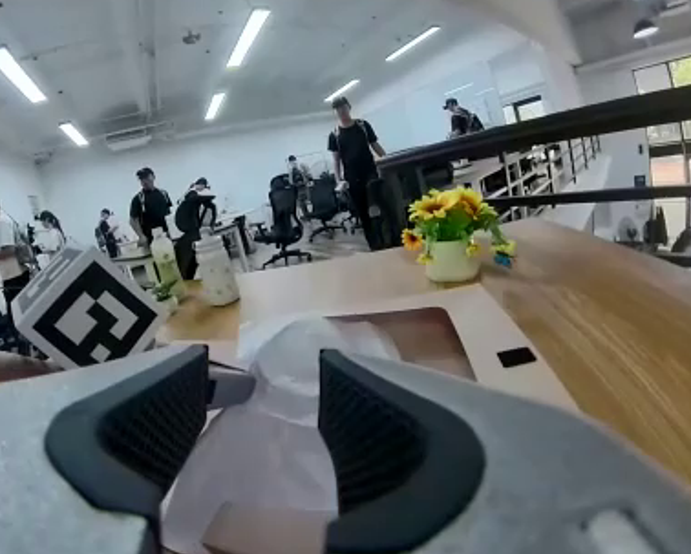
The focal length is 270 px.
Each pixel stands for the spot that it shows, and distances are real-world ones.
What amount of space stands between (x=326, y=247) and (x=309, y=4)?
11.458ft

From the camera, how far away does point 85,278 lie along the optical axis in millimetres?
112

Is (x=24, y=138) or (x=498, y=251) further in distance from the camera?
(x=24, y=138)

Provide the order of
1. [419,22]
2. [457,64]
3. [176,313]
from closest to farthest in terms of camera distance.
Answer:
1. [176,313]
2. [419,22]
3. [457,64]

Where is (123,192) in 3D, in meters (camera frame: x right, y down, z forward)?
(-4.274, -1.511, 4.066)

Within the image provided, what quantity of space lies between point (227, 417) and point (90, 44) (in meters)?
4.156

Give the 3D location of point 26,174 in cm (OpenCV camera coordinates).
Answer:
(-593.1, -165.9, 276.1)

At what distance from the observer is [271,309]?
0.567 meters

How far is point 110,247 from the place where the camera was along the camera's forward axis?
4.205m

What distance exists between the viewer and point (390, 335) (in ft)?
1.269

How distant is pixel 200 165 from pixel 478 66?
219.95 inches

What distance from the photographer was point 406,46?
3.818 meters

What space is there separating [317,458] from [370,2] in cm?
497.7

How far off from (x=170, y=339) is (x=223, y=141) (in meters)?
5.327

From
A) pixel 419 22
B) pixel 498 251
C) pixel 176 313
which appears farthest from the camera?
pixel 419 22

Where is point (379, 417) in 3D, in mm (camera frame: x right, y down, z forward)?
(10, 39, 78)

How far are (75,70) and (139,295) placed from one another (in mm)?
4553

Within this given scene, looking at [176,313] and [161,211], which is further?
[161,211]

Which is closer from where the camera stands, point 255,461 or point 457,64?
point 255,461

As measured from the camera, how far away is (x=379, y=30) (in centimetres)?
377.5

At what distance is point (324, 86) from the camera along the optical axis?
5.310 meters

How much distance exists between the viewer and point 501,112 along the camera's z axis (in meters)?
4.178

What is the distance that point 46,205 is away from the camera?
342.2 cm
